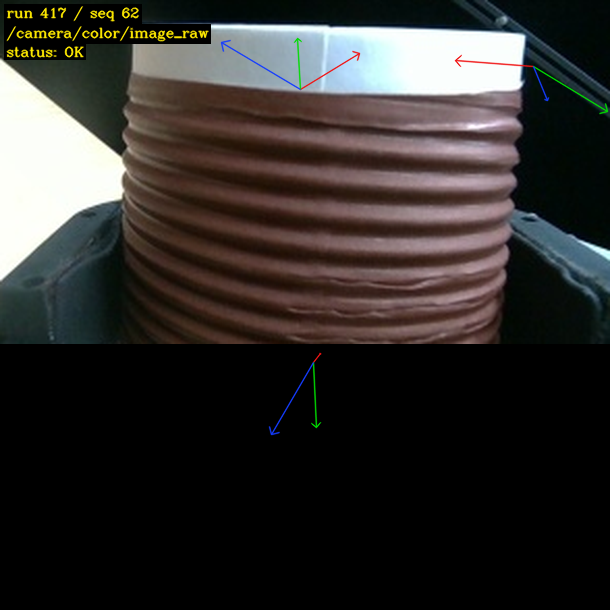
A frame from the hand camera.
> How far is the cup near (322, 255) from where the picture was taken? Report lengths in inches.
2.2
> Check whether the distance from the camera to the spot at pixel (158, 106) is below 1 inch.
nope
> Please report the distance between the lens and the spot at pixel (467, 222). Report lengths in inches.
2.5
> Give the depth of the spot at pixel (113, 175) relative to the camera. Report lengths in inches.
14.7
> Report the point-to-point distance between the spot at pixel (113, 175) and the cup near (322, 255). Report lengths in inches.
14.1
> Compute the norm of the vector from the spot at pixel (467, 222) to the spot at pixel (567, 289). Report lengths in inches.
0.9
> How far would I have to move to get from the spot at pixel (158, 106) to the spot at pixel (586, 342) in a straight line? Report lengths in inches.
2.8
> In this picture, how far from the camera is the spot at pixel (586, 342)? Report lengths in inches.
2.7
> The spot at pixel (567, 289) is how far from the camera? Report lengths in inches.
2.8
